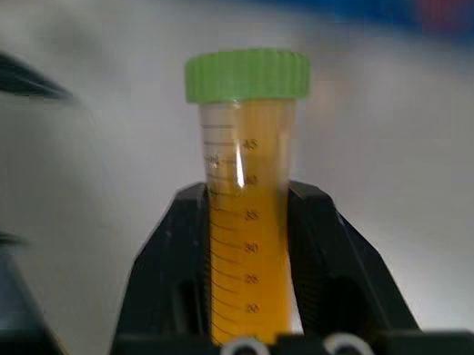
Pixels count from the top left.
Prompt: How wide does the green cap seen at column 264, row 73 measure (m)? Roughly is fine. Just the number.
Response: 0.01

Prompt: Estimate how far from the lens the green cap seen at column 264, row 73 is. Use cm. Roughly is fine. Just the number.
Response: 8

